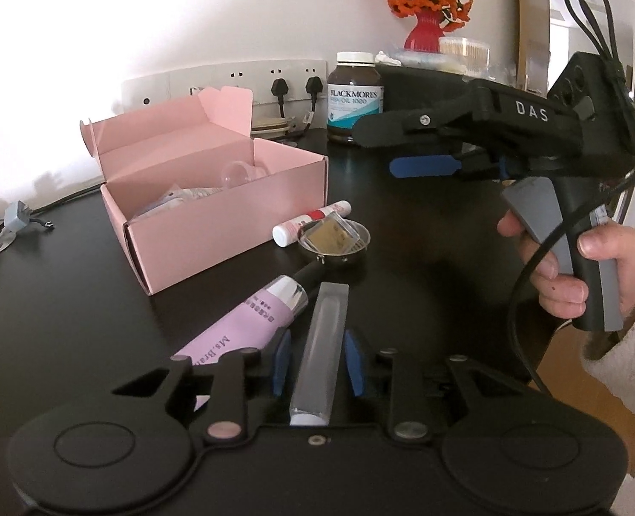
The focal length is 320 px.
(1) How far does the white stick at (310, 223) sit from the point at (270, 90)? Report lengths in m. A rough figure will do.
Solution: 0.43 m
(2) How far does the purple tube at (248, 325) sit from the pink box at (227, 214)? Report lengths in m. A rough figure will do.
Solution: 0.09 m
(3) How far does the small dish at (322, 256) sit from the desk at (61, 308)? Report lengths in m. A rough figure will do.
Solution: 0.21 m
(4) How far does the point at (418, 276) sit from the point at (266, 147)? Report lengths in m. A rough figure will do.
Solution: 0.20 m
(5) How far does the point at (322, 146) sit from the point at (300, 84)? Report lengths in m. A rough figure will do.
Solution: 0.18 m
